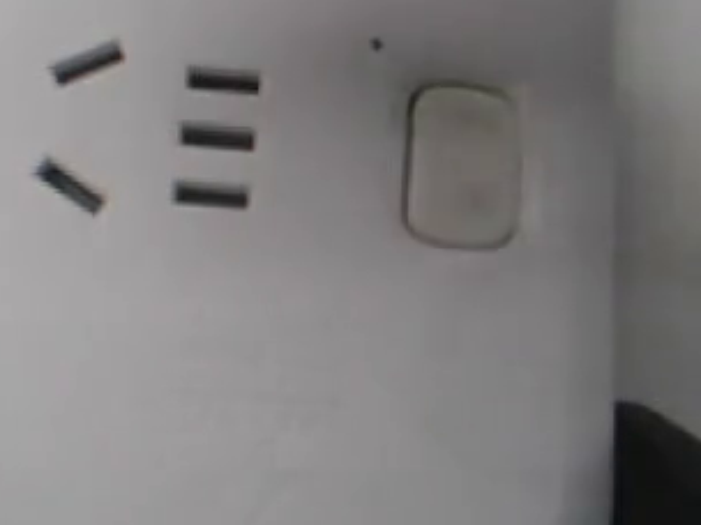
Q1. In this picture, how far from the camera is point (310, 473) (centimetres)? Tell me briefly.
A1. Estimated at 10.4 cm.

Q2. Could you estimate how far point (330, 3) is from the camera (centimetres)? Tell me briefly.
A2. It's 11.4 cm away.

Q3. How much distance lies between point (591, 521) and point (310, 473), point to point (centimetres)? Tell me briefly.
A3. That's roughly 2.6 cm.

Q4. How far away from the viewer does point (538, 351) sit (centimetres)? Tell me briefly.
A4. Point (538, 351) sits about 11.0 cm away.

